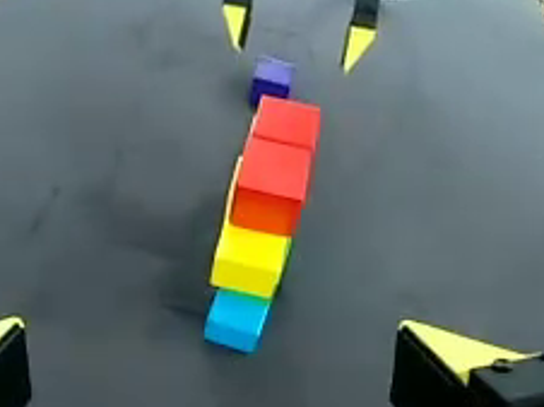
[INFO] the red cube near <273, 169> est. width (m): 0.03
[INFO] the red cube near <273, 169>-the purple cube near <273, 73> closer to camera: red cube
[INFO] true distance the red cube near <273, 169> to the purple cube near <273, 73> (m): 0.21
